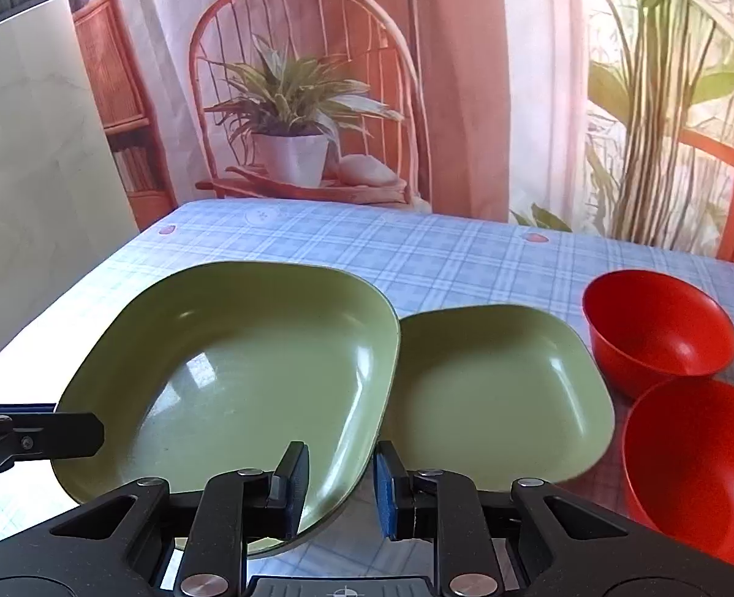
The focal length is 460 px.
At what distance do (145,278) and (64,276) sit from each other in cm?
77.2

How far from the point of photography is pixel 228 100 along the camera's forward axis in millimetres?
675

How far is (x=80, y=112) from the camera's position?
872 millimetres

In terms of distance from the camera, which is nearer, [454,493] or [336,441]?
[454,493]

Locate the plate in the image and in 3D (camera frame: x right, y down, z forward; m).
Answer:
(239, 382), at (-0.057, 0.037, 0.197)

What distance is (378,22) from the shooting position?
500 millimetres

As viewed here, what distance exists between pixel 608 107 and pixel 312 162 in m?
0.425

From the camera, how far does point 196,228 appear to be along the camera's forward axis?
1.843 ft

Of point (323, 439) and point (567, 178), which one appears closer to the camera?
point (323, 439)

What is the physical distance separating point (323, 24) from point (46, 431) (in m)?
0.574

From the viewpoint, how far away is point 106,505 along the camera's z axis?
6.9cm

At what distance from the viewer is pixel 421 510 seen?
8.6cm

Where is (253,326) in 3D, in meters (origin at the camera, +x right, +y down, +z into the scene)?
(-0.055, 0.013, 0.221)

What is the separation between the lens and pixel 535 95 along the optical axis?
18.74 inches

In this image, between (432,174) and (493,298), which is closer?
(493,298)

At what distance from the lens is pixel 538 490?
0.269ft

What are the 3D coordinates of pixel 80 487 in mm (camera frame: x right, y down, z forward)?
(-115, 73, 146)

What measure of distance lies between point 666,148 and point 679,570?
0.525 m
